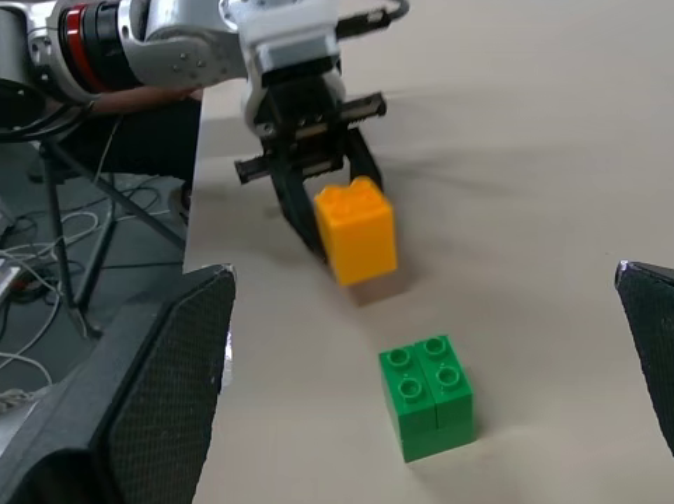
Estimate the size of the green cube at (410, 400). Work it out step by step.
Real span ~ 3.3 cm
Edge pixels: (395, 349), (420, 433)
Apparent span = sqrt((420 - 395)**2 + (433 - 349)**2) = 88 px
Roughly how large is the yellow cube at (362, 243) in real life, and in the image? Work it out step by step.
Real span ~ 4.6 cm
Edge pixels: (346, 188), (372, 278)
Apparent span = sqrt((372 - 346)**2 + (278 - 188)**2) = 94 px
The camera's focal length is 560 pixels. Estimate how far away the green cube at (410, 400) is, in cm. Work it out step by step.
Depth = focal length * real span / apparent span = 560 * 3.3 / 88 = 21.0 cm
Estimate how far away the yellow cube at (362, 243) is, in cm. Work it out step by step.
Depth = focal length * real span / apparent span = 560 * 4.6 / 94 = 27.4 cm
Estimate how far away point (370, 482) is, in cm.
21.9
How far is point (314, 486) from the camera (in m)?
0.220
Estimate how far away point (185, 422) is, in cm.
7.5
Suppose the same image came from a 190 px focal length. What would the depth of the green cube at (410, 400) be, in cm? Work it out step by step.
Depth = focal length * real span / apparent span = 190 * 3.3 / 88 = 7.1 cm
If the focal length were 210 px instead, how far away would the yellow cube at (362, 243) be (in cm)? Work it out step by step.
Depth = focal length * real span / apparent span = 210 * 4.6 / 94 = 10.3 cm
